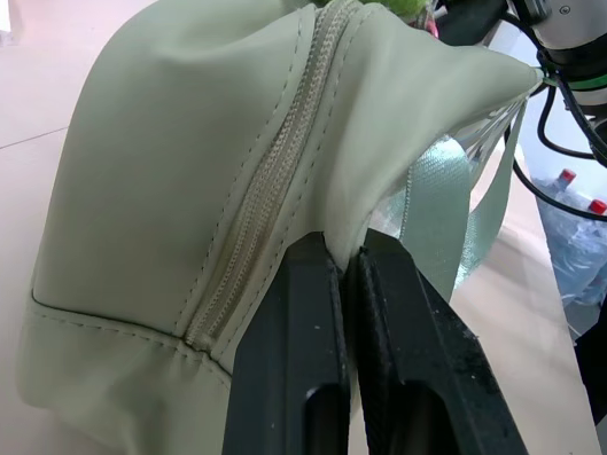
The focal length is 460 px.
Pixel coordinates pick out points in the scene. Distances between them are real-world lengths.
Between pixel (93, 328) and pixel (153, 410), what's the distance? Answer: I'd say 2.7 cm.
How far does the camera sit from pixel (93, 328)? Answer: That's 11.1 cm.
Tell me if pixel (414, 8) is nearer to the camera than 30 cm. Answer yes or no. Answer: yes
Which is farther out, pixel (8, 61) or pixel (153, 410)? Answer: Pixel (8, 61) lies farther out.
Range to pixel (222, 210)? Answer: Looks like 10.3 cm.
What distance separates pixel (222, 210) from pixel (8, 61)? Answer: The distance is about 36.8 cm.
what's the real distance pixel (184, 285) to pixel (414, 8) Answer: I get 10.2 cm.
